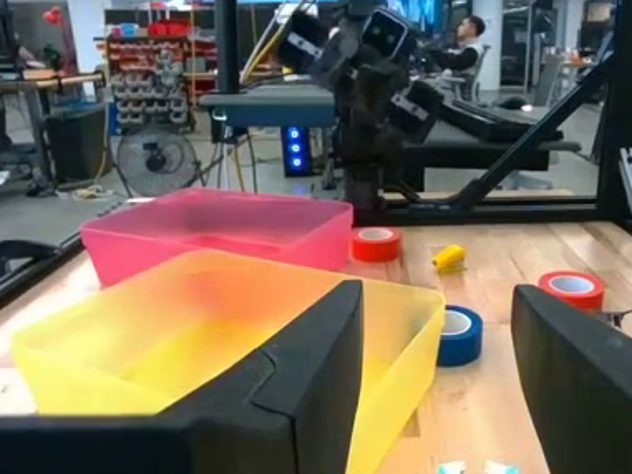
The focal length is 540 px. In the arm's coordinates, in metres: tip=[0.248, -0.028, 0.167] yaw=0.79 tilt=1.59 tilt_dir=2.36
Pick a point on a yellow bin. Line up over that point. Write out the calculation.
Yellow bin: at (186, 343)
Where the gripper would land: below the picture
Error right in the picture ≈ -0.188 m
Error up in the picture ≈ 0.305 m
Picture right, in the arm's axes = (cos(yaw), sin(yaw)) = (cos(0.79), sin(0.79)) = (0.704, 0.710)
Picture up, in the arm's axes = (-sin(yaw), cos(yaw)) = (-0.710, 0.704)
Move = error right × picture right + error up × picture up = -0.188 × (0.704, 0.710) + 0.305 × (-0.710, 0.704) = (-0.349, 0.081) m
New position = tip + move = (0.248, -0.028) + (-0.349, 0.081) = (-0.101, 0.053) m
Length of the move = √((-0.349)² + 0.081²) = 0.358 m
Lined up before the move (within 0.02 m)? 0.358 ≥ 0.02, so no
